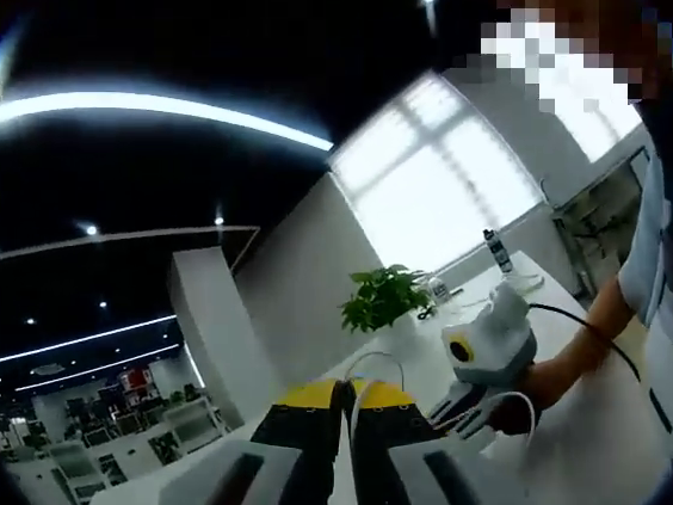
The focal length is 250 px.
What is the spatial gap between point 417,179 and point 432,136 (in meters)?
0.461

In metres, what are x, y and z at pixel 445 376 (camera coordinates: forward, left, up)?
(0.461, -0.237, -0.267)

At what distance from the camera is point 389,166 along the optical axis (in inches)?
93.70

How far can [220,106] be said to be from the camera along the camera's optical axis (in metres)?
1.381

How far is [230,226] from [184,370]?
13.388ft

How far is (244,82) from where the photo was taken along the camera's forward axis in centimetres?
161.5

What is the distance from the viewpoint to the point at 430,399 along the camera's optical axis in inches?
15.84

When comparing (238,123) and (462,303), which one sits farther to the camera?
(238,123)

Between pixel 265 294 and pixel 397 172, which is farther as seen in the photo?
pixel 265 294

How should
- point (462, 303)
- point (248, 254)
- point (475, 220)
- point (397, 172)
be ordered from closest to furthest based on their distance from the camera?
1. point (462, 303)
2. point (475, 220)
3. point (397, 172)
4. point (248, 254)

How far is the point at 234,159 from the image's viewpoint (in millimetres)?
2358

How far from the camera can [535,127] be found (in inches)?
56.98

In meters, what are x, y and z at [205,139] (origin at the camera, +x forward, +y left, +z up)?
(1.950, 1.214, 1.068)

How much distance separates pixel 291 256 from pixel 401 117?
2079 millimetres

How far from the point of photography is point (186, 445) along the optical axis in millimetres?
1280

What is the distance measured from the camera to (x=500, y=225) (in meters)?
1.838

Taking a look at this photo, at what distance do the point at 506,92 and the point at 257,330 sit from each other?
14.768 feet

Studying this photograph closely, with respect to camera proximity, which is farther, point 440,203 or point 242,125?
point 440,203

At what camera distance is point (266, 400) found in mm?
2357

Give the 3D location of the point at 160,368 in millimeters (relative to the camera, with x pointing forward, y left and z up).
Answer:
(4453, 4225, -2705)

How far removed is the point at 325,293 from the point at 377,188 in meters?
1.315

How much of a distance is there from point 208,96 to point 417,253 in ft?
7.610

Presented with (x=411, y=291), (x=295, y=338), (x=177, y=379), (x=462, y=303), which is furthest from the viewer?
(x=177, y=379)
